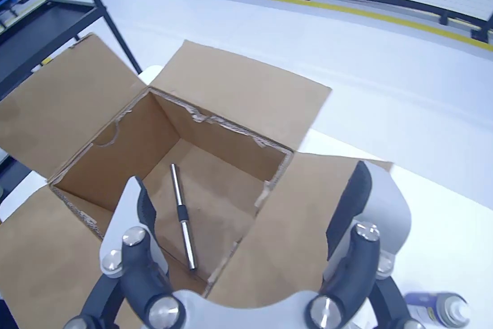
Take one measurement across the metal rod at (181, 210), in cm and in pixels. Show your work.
Actual size ≈ 21.7 cm
Opposite edges: (172, 163), (194, 269)
Size in the image = √((194 − 172)² + (269 − 163)²) = 108 px
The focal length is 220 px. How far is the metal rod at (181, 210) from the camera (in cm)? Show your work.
Depth = focal length × actual size / size in the image = 220 × 21.7 / 108 = 44.2 cm
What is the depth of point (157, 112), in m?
0.438
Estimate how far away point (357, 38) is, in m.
1.692
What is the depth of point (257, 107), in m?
0.342
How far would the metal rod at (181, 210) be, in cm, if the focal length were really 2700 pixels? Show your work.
Depth = focal length × actual size / size in the image = 2700 × 21.7 / 108 = 542.5 cm
